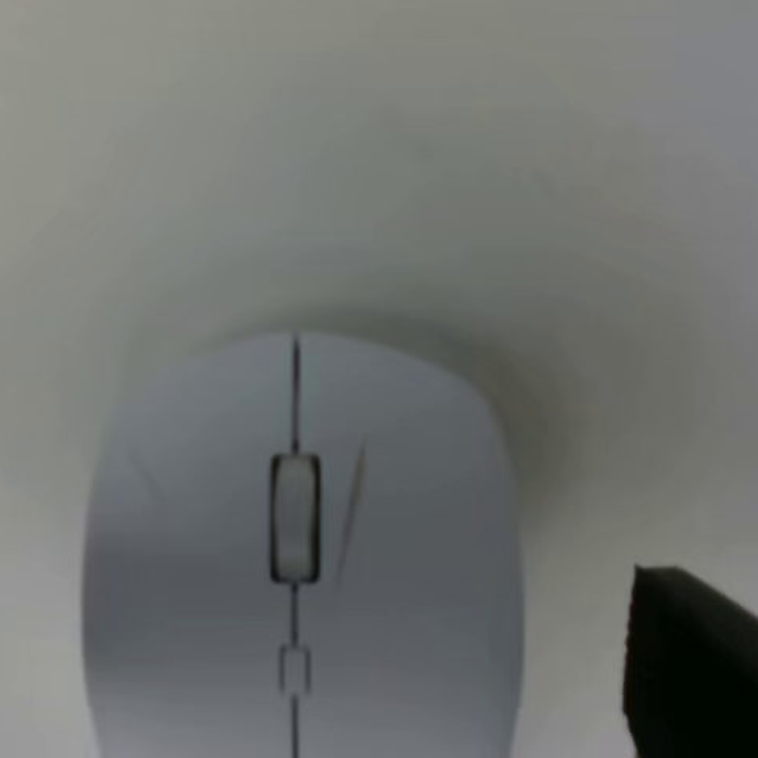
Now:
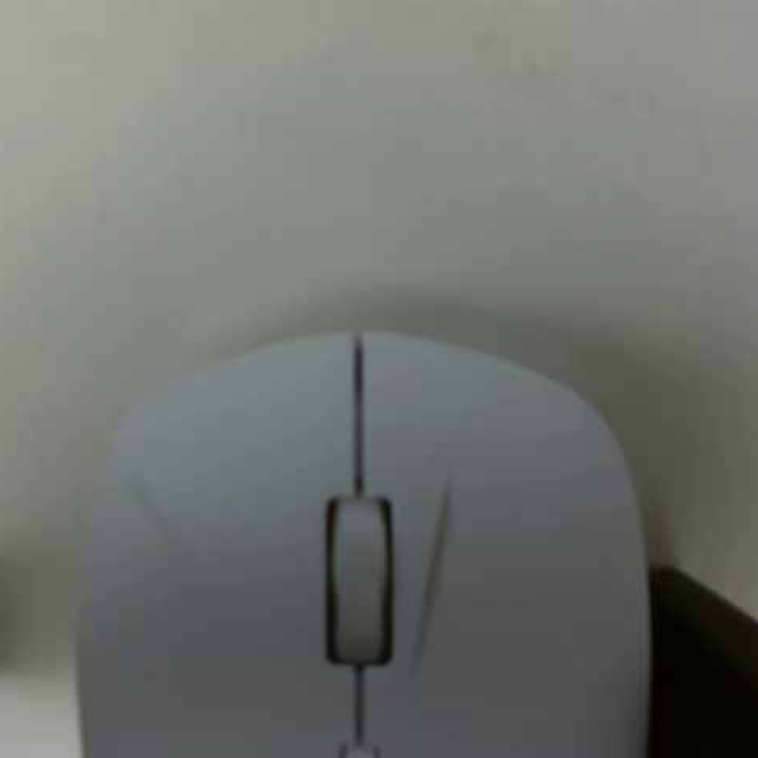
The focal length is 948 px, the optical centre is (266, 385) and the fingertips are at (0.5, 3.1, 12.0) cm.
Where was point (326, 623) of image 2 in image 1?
[269, 551]
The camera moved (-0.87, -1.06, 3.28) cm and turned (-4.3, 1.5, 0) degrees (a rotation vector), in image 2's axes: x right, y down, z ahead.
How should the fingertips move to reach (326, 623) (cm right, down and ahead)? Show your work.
Match in image 1: (269, 551)
Lens distortion: small
With the camera's turn undone = (269, 551) rotated by (4.3, -1.5, 0) degrees = (244, 479)
Shift in y = 479 - 623 = -144 px
Pixels from centre = 479 - 385 = 94 px
Depth = (focal length * move down - pixels from centre * move ahead) / shift = (948 * (-1.06) - 94 * 3.28) / (-144) = (-1004.88 - 308.32) / (-144) = -1313.2 / (-144) = 9.1 cm
Right of the camera = (x - centre x) * depth / focal length = (326 - 266) * 9.1 / 948 = 0.6 cm
Down from the camera = (y - centre y) * depth / focal length = (623 - 385) * 9.1 / 948 = 2.3 cm
Offset = (right, down, depth) - fingertips = (0.6, 2.3, 9.1) - (0.5, 3.1, 12.0) = (0.1, -0.8, -2.9) cm
Between the fingers? no
